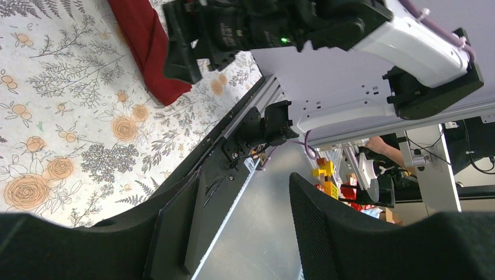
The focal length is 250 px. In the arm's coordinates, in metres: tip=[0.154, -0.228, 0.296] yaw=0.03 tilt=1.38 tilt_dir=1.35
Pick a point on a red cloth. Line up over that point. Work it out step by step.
Red cloth: pixel (135, 13)
Going straight down, the gripper lands at: (67, 209)
Gap right in the picture: about 0.018 m
Gap up in the picture: about 0.344 m
Picture right, in the arm's axes = (cos(yaw), sin(yaw)) = (cos(0.03), sin(0.03)) = (1.000, 0.030)
Picture up, in the arm's axes = (-sin(yaw), cos(yaw)) = (-0.030, 1.000)
Move = gap right * picture right + gap up * picture up = 0.018 * (1.000, 0.030) + 0.344 * (-0.030, 1.000) = (0.008, 0.345) m
New position = tip + move = (0.154, -0.228) + (0.008, 0.345) = (0.162, 0.117) m
Distance to move = sqrt(0.008^2 + 0.345^2) = 0.345 m
Lined up already (within 0.02 m)? 0.345 >= 0.02, so no
